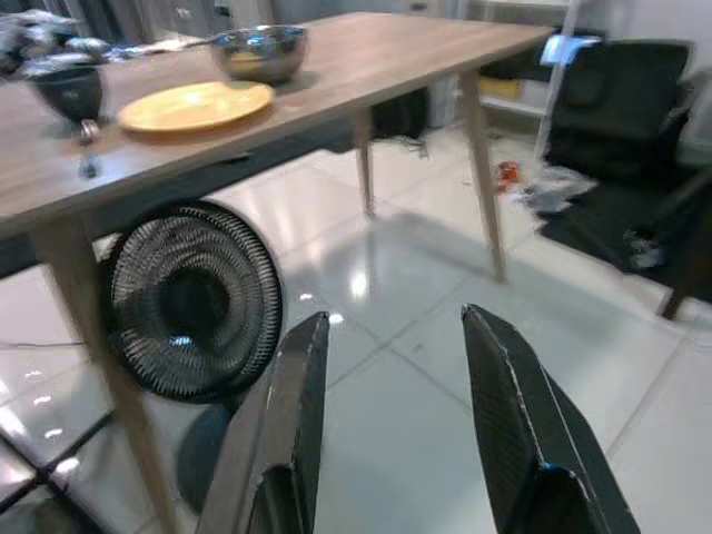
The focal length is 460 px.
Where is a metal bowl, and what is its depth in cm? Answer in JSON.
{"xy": [258, 52], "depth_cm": 64.5}
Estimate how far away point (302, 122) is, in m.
0.58
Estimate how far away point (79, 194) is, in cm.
44.5
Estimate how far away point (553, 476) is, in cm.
6.6
